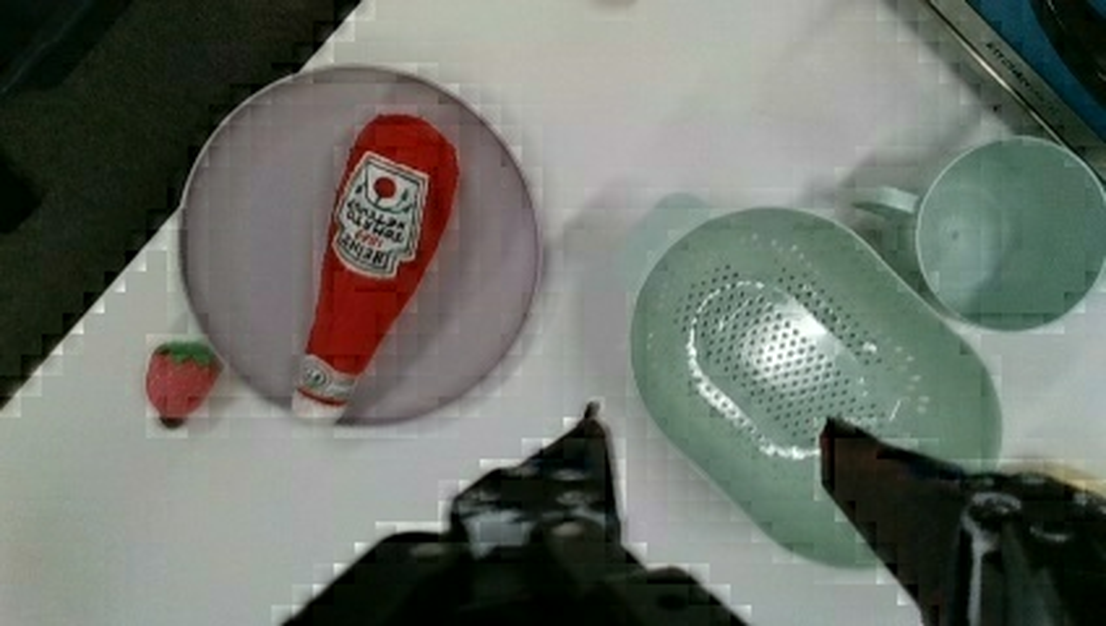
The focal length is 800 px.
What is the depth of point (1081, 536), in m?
0.11
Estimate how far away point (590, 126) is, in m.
0.58
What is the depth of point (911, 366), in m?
0.54
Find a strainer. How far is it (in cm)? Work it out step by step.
Pixel: (802, 363)
Edge pixels: (710, 474), (901, 282)
Size in pixels = √((901 - 710)² + (474 - 282)²) = 271 px
Real size ≈ 17.8 cm
Distance = focal length · real size / size in pixels = 800 · 17.8 / 271 = 52.5 cm
